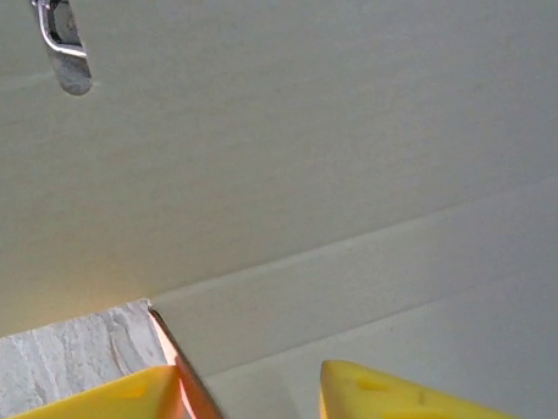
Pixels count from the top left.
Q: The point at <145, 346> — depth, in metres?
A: 0.289
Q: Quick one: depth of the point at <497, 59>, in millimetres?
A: 76
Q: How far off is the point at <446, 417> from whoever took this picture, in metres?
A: 0.072
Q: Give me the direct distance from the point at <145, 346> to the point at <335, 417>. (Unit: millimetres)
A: 234
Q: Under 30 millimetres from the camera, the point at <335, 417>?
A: No
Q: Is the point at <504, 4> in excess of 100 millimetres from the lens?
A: No
